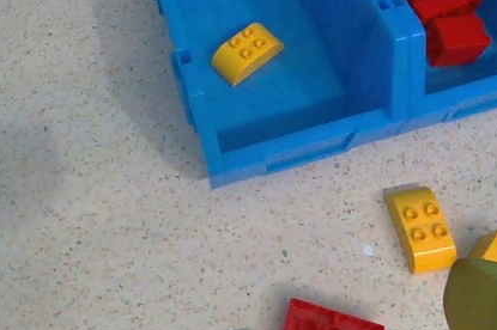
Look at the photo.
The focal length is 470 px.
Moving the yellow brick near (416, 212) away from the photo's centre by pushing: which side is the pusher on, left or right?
left

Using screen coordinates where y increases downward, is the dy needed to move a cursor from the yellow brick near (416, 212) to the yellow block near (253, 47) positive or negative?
negative

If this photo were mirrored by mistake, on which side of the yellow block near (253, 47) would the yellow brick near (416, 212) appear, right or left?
left

